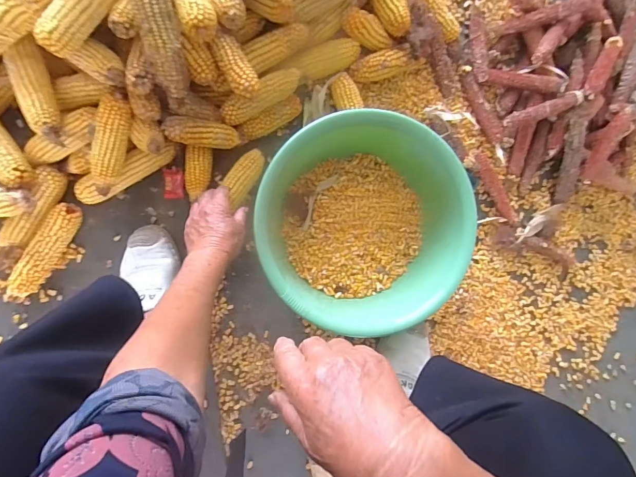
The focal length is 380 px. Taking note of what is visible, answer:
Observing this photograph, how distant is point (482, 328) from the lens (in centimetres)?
74.4

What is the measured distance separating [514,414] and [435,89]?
1.903 ft

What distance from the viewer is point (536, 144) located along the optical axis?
0.74m

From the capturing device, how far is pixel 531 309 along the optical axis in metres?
0.77

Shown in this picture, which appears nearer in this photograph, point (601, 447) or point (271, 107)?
point (601, 447)

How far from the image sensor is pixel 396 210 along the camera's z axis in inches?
27.81

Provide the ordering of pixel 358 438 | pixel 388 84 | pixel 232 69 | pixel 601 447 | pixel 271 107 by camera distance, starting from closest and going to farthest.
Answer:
pixel 358 438 → pixel 601 447 → pixel 232 69 → pixel 271 107 → pixel 388 84

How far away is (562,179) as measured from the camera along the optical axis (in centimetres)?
74.0

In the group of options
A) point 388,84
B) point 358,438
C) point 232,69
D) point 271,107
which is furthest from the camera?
point 388,84

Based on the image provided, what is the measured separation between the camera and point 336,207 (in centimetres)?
67.8

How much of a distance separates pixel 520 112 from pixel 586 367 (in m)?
0.54

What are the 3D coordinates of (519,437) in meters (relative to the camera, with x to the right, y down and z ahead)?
(0.183, 0.181, 0.347)

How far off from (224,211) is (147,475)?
0.36 m

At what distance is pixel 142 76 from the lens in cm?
53.3

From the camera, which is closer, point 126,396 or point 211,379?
point 126,396

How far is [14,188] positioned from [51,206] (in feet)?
0.18

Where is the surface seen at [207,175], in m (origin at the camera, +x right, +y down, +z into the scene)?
(-0.190, -0.110, 0.653)

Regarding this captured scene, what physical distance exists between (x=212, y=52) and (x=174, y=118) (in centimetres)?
11.8

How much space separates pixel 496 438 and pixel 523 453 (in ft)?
0.09

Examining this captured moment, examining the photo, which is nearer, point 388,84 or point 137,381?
point 137,381

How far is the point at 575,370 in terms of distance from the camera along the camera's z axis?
2.592ft

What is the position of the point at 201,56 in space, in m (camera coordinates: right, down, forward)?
(-0.171, -0.266, 0.552)

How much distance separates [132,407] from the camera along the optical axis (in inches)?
10.19
